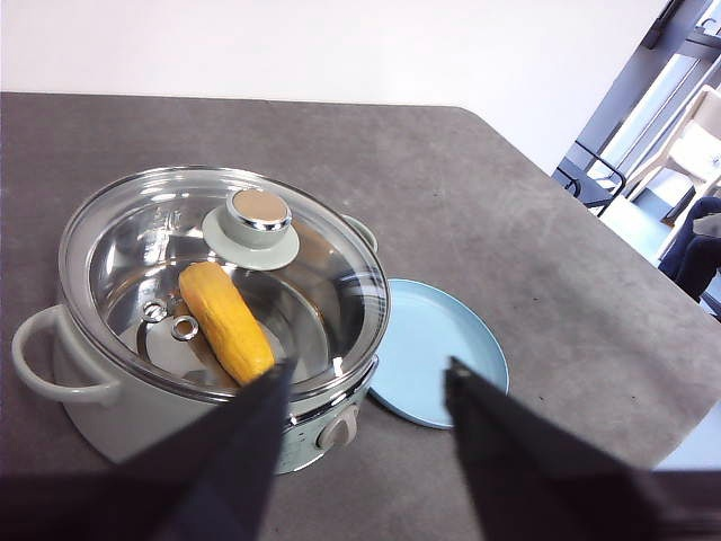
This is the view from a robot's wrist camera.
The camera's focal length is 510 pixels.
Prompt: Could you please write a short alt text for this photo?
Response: A pot with a clear lid holds a yellow corn cob beside a light blue plate.

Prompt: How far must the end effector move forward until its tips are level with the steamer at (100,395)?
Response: Still 0.145 metres.

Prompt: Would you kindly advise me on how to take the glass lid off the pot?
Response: Grip the round knob on top firmly and lift the lid straight up without knocking its glass.

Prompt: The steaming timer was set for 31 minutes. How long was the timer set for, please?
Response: 31 minutes

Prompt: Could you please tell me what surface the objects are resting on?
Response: A grey tabletop

